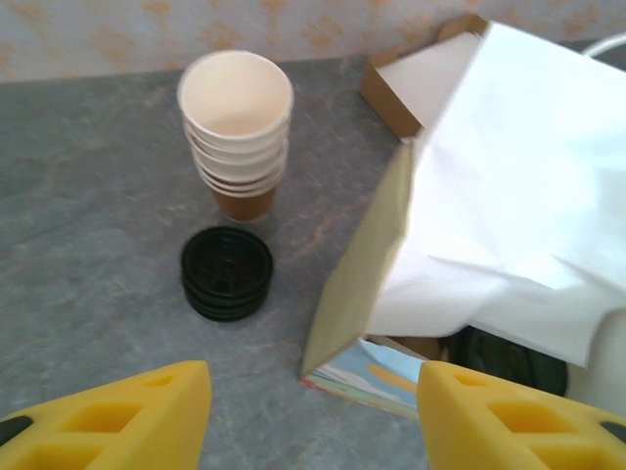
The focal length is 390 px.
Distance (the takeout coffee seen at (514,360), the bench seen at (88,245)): 43 centimetres
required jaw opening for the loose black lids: 9 centimetres
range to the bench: 43 centimetres
